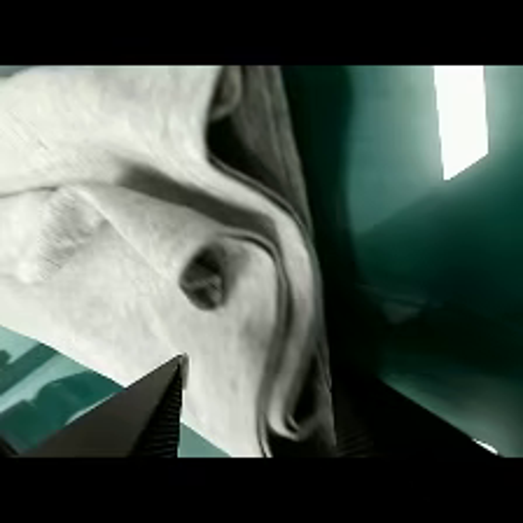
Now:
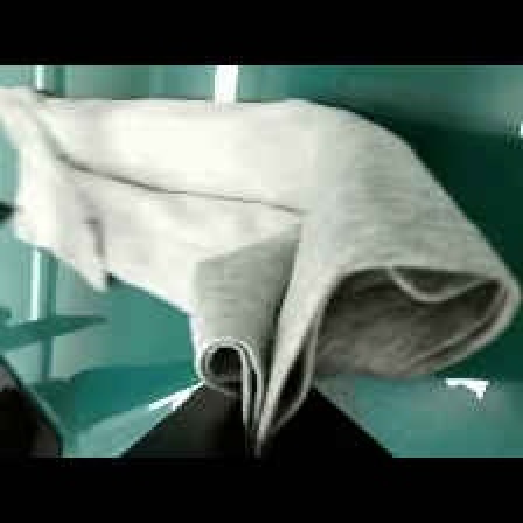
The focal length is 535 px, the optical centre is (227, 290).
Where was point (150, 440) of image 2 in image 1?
on the gripper
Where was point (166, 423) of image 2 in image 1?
on the gripper
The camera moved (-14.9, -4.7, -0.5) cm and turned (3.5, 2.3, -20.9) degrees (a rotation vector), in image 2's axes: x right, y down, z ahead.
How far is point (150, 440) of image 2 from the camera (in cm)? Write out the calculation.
Same point in image 1: it moves with the camera, so can't triangulate
Depth ≈ 10.8 cm
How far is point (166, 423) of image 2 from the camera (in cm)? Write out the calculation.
Same point in image 1: it moves with the camera, so can't triangulate
Depth ≈ 11.8 cm
